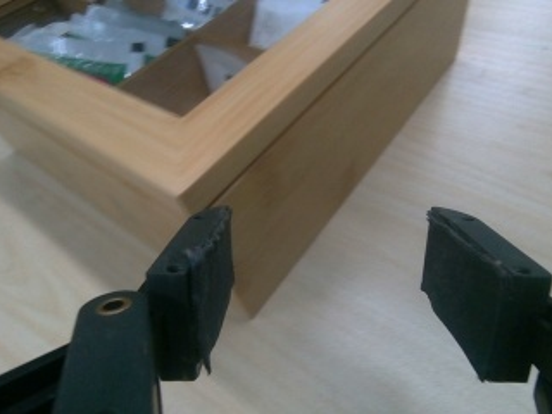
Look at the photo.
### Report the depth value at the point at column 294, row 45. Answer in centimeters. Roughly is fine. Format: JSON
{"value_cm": 14}

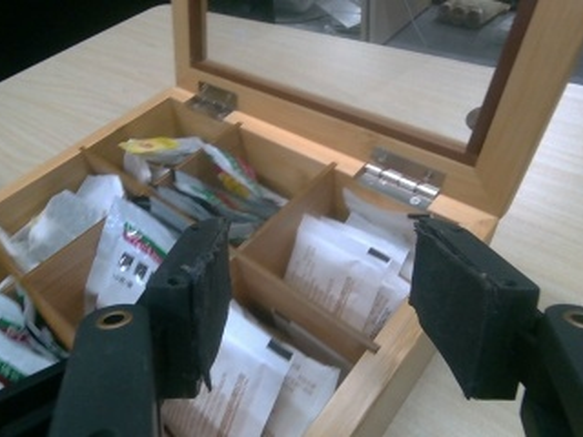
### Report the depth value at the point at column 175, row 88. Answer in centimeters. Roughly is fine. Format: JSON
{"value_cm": 28}

